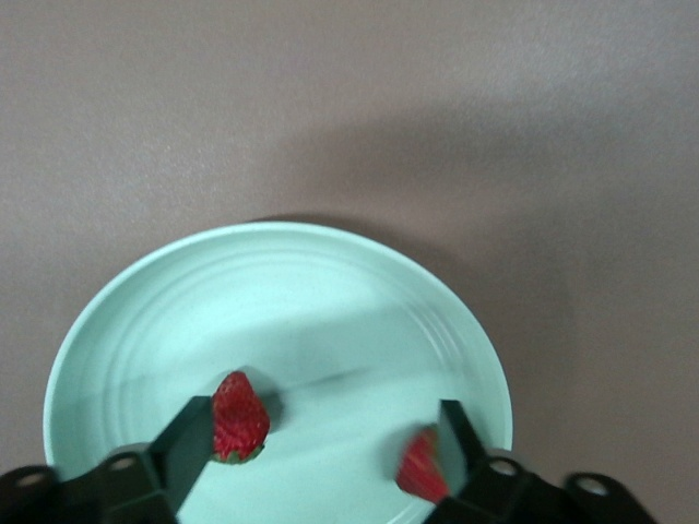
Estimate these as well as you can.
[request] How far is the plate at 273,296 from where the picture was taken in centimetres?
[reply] 18.7cm.
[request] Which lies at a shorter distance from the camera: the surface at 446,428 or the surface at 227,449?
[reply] The surface at 446,428.
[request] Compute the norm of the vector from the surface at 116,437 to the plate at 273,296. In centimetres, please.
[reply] 9.9cm.
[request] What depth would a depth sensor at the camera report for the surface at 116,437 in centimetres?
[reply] 19.3cm.
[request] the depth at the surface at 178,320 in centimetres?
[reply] 18.7cm.
